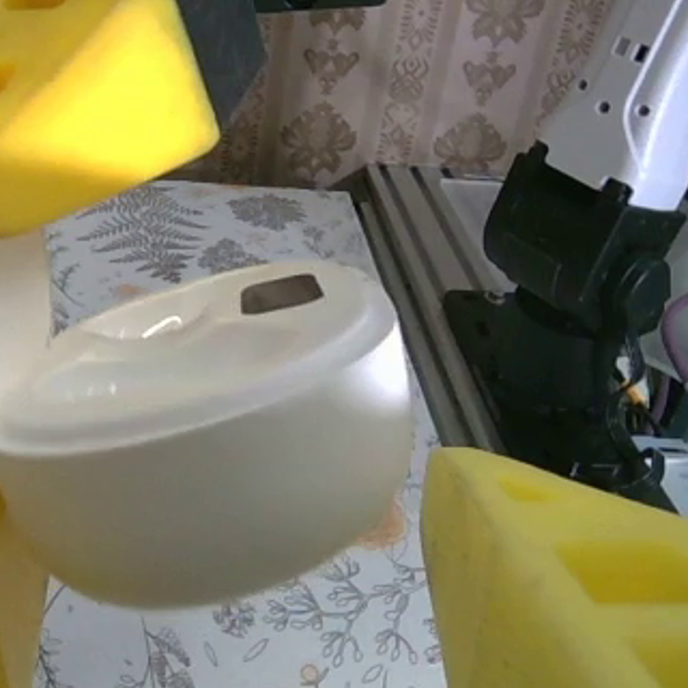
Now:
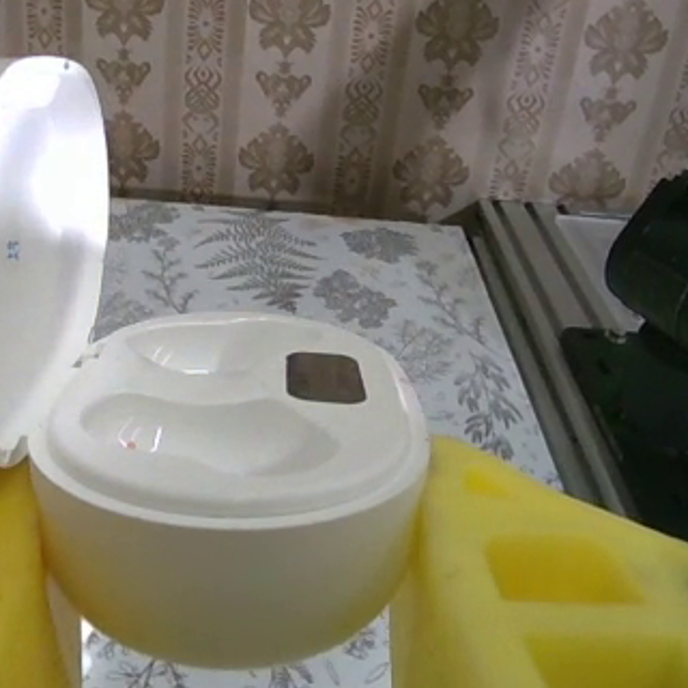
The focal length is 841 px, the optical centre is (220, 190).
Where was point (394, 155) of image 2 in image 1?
[282, 121]
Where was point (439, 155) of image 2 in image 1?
[326, 121]
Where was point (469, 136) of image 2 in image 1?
[356, 101]
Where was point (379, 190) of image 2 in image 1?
[268, 156]
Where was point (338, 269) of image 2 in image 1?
[224, 238]
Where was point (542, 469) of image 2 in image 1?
[423, 433]
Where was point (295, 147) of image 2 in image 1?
hidden
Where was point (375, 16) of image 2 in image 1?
out of view
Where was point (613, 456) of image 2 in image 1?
[491, 416]
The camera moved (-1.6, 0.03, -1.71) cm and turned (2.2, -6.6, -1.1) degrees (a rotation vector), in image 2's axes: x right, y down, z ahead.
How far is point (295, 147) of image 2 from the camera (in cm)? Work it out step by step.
In image 1: hidden, so can't triangulate
Depth ≈ 75.9 cm
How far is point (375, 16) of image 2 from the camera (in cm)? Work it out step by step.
In image 1: out of view, so can't triangulate
Depth ≈ 70.4 cm
